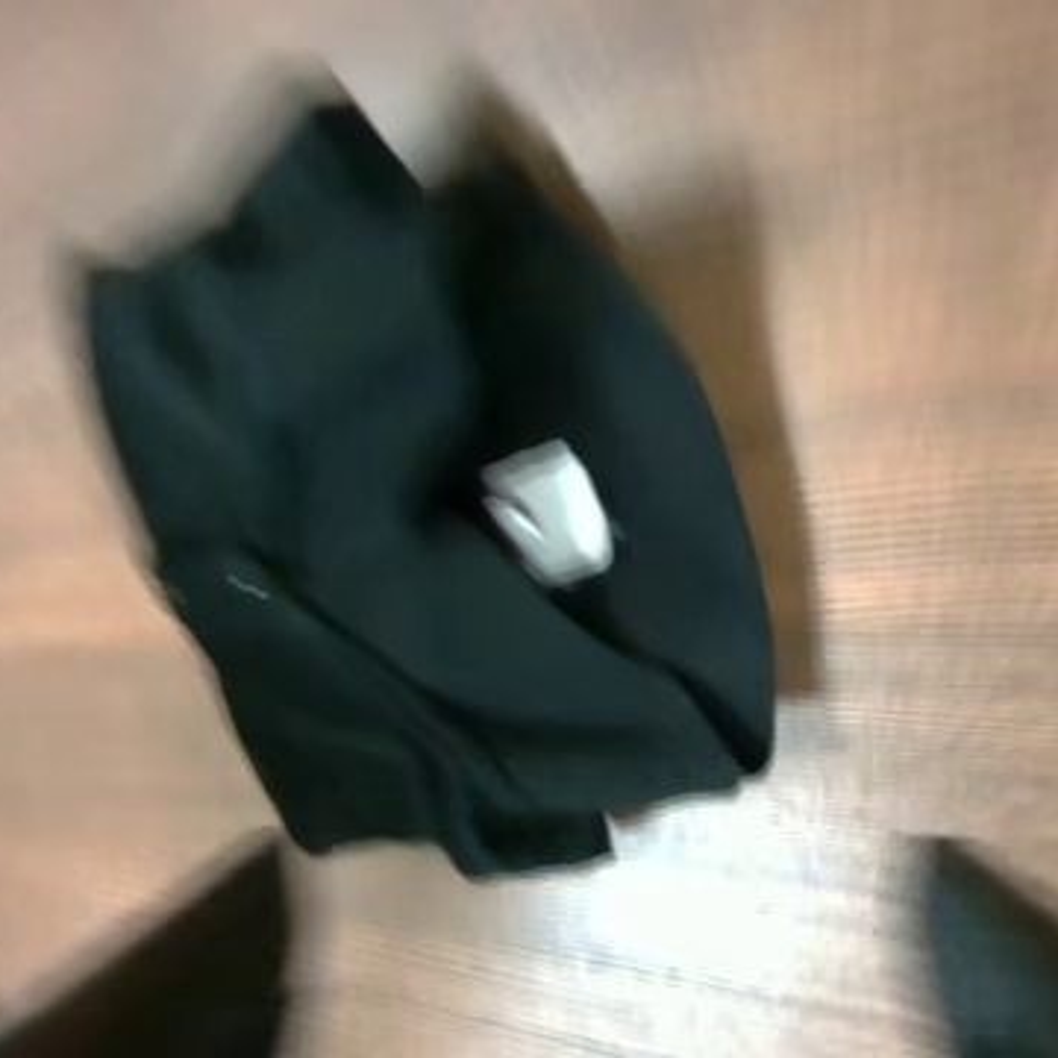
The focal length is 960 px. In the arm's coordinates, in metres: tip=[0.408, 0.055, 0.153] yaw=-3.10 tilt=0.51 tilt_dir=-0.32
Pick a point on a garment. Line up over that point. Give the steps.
Garment: pixel (386, 336)
Spot straight below the gripper: (942, 520)
Offset right in the picture: about -0.135 m
Offset up in the picture: about 0.044 m
Picture right, in the arm's axes = (cos(yaw), sin(yaw)) = (cos(-3.10), sin(-3.10)) = (-0.999, -0.042)
Picture up, in the arm's axes = (-sin(yaw), cos(yaw)) = (0.042, -0.999)
Move = offset right * picture right + offset up * picture up = -0.135 * (-0.999, -0.042) + 0.044 * (0.042, -0.999) = (0.137, -0.038) m
Target = tip + move = (0.408, 0.055) + (0.137, -0.038) = (0.545, 0.017) m
Length of the move = sqrt(0.137^2 + (-0.038)^2) = 0.142 m
Already lined up (within 0.02 m)? 0.142 >= 0.02, so no
